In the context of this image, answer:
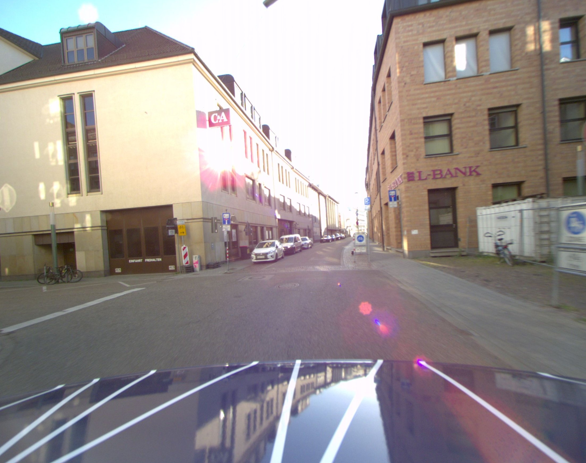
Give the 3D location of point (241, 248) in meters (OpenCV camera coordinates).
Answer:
(-3.94, 1.33, 18.66)

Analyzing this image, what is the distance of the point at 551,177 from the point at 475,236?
4274 millimetres

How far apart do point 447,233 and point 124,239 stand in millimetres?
18750

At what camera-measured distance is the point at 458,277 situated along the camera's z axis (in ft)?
26.2

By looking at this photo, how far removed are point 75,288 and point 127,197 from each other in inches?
224

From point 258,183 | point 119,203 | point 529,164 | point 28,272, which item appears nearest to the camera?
point 529,164

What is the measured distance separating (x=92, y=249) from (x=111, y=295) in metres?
8.38

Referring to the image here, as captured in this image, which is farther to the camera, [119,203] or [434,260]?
[119,203]

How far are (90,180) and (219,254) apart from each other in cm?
924

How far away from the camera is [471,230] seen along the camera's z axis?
1182cm

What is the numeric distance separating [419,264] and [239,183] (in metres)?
14.1

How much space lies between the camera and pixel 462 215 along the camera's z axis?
1202cm

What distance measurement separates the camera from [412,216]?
12357 mm

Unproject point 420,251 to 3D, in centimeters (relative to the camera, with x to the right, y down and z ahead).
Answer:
(664, 105, 1230)

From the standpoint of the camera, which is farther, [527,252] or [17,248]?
[17,248]

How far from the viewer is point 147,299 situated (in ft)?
25.6

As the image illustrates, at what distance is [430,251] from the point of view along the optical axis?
1220 centimetres

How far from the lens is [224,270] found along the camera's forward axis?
46.3 ft

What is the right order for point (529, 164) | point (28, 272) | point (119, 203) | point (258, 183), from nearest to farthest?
point (529, 164), point (119, 203), point (28, 272), point (258, 183)

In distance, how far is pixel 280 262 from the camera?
16510mm

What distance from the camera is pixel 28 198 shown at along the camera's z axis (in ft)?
52.2

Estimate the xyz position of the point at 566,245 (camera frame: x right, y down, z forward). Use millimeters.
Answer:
(4601, 234, 3936)

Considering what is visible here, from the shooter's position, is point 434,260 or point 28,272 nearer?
point 434,260
